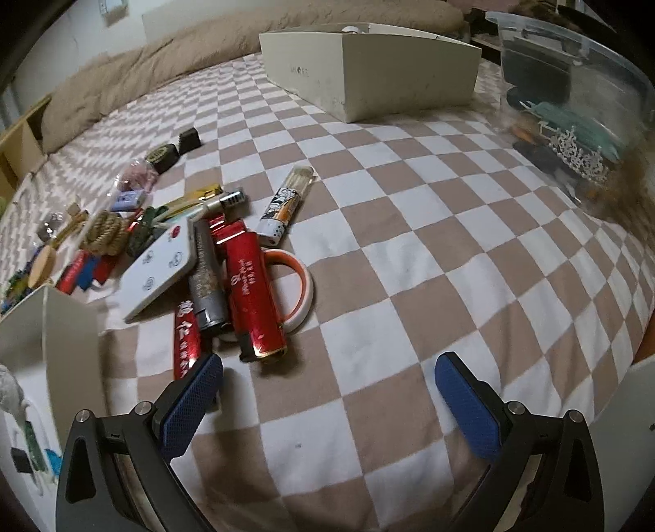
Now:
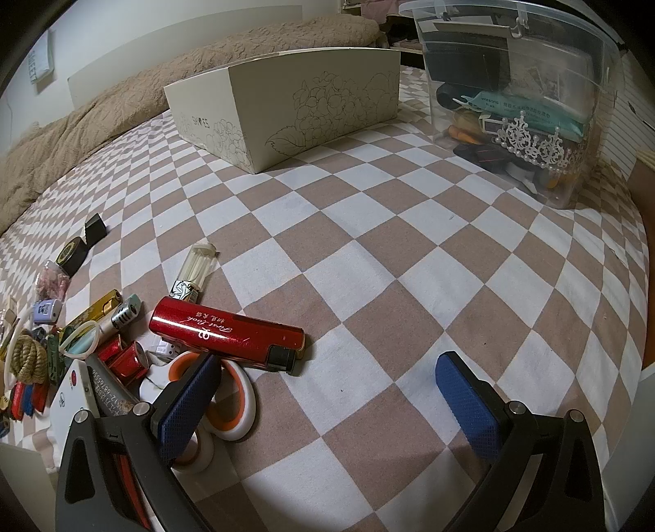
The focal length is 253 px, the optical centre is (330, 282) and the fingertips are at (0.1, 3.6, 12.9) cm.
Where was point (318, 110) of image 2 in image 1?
[406, 84]
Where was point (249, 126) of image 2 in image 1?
[351, 84]
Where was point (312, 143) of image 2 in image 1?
[397, 110]
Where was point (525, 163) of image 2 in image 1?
[569, 170]
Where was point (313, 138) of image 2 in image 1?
[398, 105]
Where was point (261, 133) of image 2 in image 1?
[359, 92]
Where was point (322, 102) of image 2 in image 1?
[411, 78]
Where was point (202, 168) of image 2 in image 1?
[296, 109]
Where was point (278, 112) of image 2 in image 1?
[375, 79]
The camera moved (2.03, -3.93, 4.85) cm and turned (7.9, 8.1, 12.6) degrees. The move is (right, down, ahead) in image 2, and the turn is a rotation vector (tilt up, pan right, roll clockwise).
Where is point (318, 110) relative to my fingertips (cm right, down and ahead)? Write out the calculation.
In image 1: (406, 84)
Lens distortion: too large to triangulate
Depth ≈ 22.9 cm
Right of the camera ≈ -1.3 cm
Down from the camera ≈ -18.6 cm
Offset = (right, down, depth) − fingertips = (-1.3, -18.6, 22.9) − (0.1, 3.6, 12.9) = (-1.4, -22.2, 10.0) cm
Would the fingertips close on that exact spot? no
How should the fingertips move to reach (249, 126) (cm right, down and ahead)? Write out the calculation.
In image 1: (351, 84)
Lens distortion: too large to triangulate
Depth ≈ 19.3 cm
Right of the camera ≈ -7.4 cm
Down from the camera ≈ -14.4 cm
Offset = (right, down, depth) − fingertips = (-7.4, -14.4, 19.3) − (0.1, 3.6, 12.9) = (-7.5, -18.0, 6.4) cm
Would the fingertips close on that exact spot? no
